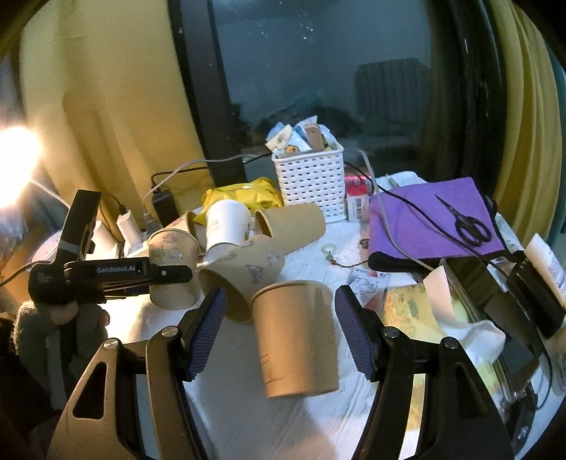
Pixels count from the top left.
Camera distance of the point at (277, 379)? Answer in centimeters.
12.5

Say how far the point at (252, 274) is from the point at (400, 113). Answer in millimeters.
710

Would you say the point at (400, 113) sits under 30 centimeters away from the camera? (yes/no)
No.

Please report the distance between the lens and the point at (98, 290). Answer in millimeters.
142

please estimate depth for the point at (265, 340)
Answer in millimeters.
151

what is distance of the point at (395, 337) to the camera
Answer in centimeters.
7.1

